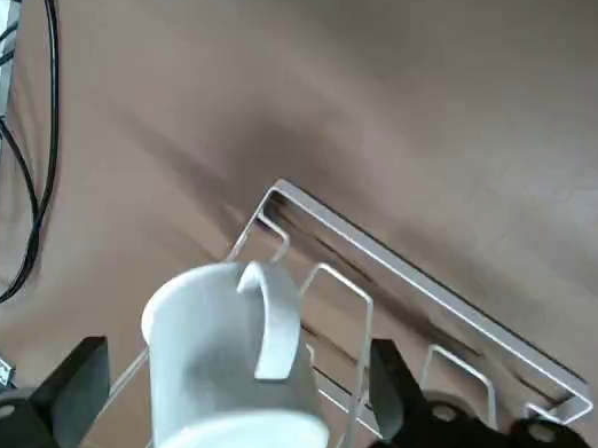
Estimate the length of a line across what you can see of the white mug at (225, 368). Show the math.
True span ≈ 6.1 cm
Endpoints: (150, 375), (309, 362)
Span in the image = √((309 - 150)² + (375 - 362)²) = 160 px
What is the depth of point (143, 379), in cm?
44.0
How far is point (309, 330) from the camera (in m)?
0.324
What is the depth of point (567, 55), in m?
0.196
